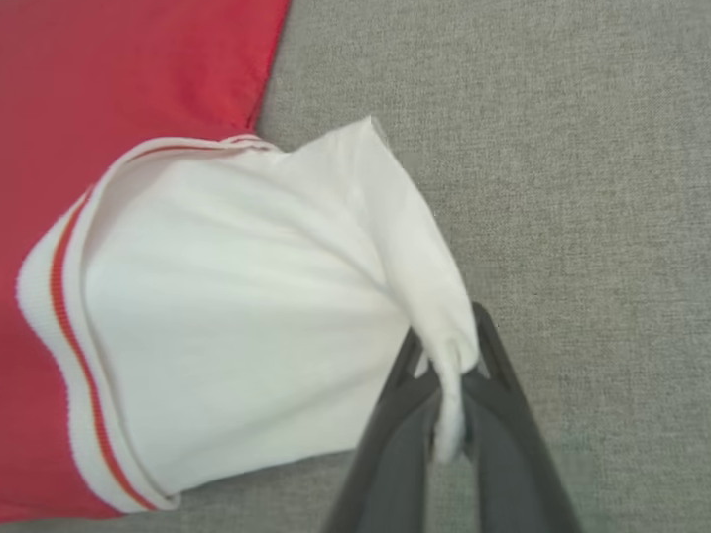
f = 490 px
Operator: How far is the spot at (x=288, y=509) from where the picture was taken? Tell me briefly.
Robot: About 16.5 centimeters from the camera.
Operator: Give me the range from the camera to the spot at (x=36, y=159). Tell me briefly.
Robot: Roughly 22.6 centimeters from the viewpoint.
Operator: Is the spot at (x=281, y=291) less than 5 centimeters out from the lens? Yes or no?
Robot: No
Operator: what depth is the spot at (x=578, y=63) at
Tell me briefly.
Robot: Somewhere near 18.4 centimeters.
